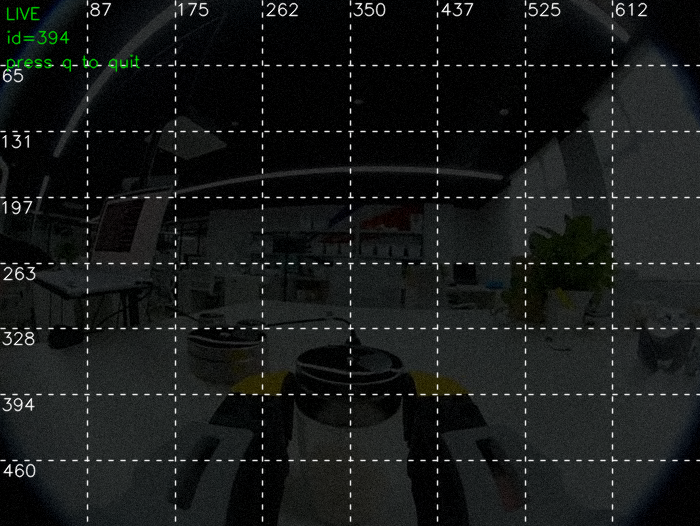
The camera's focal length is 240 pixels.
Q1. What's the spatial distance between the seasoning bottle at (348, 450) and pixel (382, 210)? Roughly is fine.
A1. Straight line: 5.4 m.

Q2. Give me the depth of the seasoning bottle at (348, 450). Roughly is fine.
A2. Depth: 0.1 m.

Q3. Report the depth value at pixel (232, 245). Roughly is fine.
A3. Roughly 5.1 m from the viewpoint.

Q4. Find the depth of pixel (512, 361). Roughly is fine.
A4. Roughly 0.4 m.

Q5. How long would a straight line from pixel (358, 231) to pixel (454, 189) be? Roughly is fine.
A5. They're about 2.4 m apart.

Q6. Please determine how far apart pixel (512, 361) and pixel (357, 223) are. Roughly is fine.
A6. roughly 5.0 m

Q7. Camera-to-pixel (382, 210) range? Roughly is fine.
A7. About 5.3 m from the camera.

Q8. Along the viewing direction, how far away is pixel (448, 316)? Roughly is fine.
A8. Its depth is about 0.9 m.

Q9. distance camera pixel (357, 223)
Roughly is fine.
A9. I'd say 5.3 m.

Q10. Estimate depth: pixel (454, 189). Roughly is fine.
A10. Around 4.8 m.

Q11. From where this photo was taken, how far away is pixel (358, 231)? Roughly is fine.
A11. The camera is 5.2 m from pixel (358, 231).

